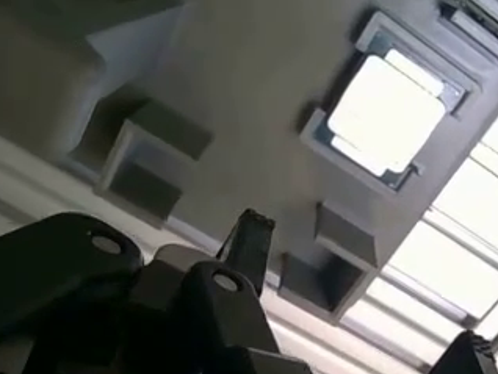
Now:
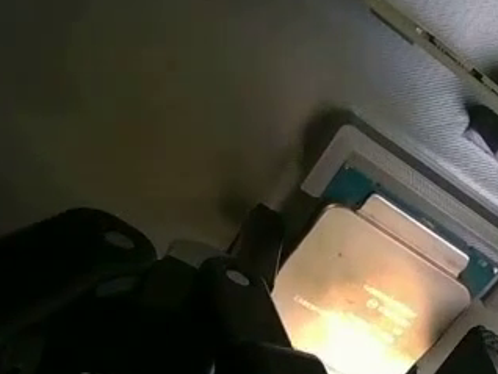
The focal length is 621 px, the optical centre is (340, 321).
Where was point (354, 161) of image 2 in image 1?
[382, 31]
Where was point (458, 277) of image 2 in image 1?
[438, 97]
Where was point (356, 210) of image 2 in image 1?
[383, 58]
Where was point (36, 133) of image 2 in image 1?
[213, 22]
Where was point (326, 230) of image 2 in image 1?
[367, 68]
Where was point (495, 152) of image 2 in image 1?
[452, 18]
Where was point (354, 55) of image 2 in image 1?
out of view
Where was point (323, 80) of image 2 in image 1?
out of view
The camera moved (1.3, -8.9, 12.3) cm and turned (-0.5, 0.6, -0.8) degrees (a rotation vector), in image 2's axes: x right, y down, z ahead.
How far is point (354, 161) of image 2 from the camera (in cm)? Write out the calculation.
In image 1: (382, 31)
Lens distortion: small
Corrected for the turn = (382, 31) rotated by (0.5, -0.6, 0.8) degrees = (380, 25)
Disparity in y = 25 − 161 = -136 px
Pixels from centre = 25 − 321 = -296 px
Depth = (focal length × move down − pixels from centre × move ahead) / disparity = (621 × (-8.9) − (-296) × 12.3) / (-136) = (-5526.9 − (-3640.8)) / (-136) = -1886.1 / (-136) = 13.9 cm
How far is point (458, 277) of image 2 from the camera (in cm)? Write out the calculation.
In image 1: (438, 97)
Lens distortion: small
Corrected for the turn = (438, 97) rotated by (0.5, -0.6, 0.8) degrees = (435, 93)
Disparity in y = 93 − 277 = -184 px
Pixels from centre = 93 − 321 = -228 px
Depth = (focal length × move down − pixels from centre × move ahead) / disparity = (621 × (-8.9) − (-228) × 12.3) / (-184) = (-5526.9 − (-2804.4)) / (-184) = -2722.5 / (-184) = 14.8 cm
